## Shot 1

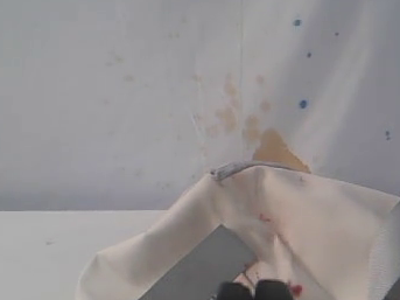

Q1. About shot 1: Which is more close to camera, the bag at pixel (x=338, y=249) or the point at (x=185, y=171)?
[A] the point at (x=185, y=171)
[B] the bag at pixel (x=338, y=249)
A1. B

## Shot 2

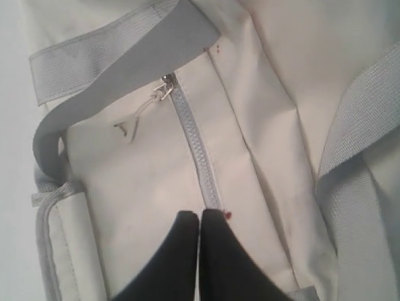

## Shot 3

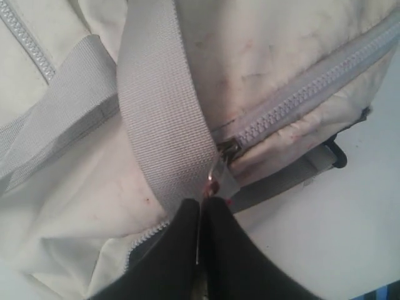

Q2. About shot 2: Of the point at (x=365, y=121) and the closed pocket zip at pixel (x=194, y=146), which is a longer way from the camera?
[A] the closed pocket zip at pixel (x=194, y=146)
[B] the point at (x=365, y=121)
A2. A

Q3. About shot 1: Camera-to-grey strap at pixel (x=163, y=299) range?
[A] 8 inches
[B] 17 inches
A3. B

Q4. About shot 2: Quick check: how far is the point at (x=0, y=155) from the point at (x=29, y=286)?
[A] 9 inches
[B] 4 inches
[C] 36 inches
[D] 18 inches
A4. B

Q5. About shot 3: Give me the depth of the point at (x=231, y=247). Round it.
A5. 3 inches.

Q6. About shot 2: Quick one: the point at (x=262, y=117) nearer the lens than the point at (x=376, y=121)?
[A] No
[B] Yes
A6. A

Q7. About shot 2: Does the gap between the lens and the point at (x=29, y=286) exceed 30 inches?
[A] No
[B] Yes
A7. A

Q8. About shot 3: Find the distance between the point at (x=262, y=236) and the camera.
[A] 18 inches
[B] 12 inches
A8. B

